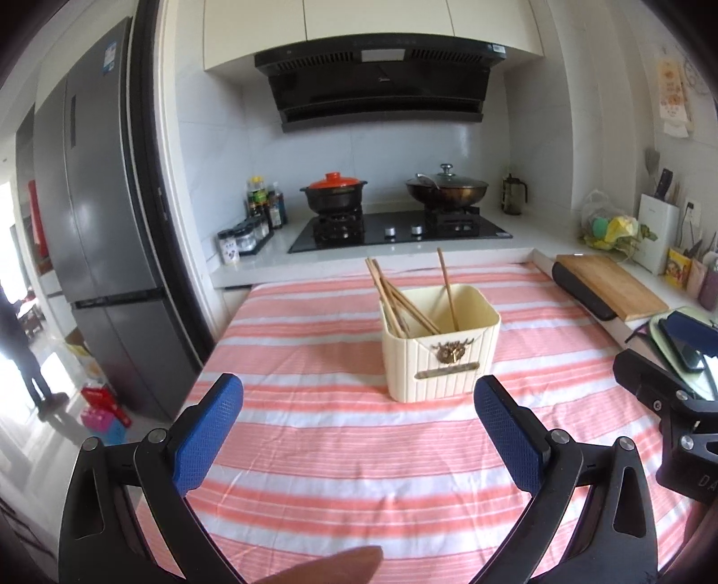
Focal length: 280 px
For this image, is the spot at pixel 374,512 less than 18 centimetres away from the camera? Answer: no
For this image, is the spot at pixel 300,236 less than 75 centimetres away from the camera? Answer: no
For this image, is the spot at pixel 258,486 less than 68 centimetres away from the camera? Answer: yes
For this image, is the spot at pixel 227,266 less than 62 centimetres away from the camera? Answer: no
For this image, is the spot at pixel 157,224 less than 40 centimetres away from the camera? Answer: no
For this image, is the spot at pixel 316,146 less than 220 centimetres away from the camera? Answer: yes
